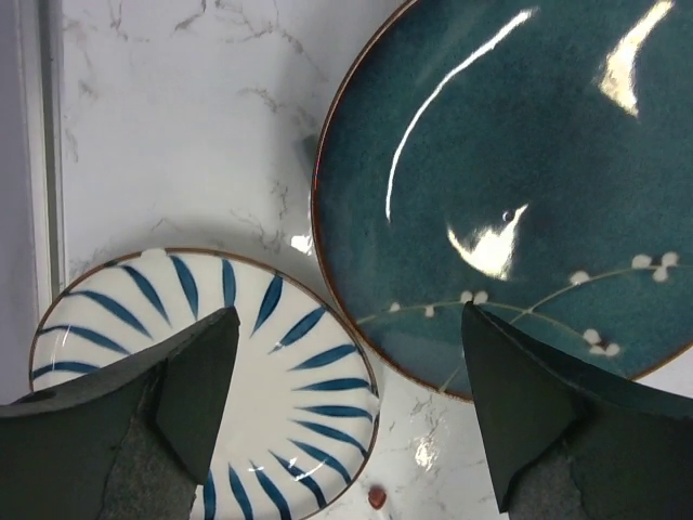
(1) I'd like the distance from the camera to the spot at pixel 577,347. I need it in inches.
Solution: 9.0 in.
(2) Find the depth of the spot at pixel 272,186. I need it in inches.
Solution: 8.7 in.
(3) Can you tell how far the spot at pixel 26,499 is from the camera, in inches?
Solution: 2.3 in.
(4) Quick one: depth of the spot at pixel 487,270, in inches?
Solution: 8.8 in.
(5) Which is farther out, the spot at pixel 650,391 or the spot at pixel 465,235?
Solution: The spot at pixel 465,235.
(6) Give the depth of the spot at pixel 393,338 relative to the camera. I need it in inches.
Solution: 8.7 in.
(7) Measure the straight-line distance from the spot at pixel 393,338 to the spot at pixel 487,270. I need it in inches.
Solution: 2.4 in.
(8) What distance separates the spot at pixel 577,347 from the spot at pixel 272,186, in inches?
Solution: 7.2 in.
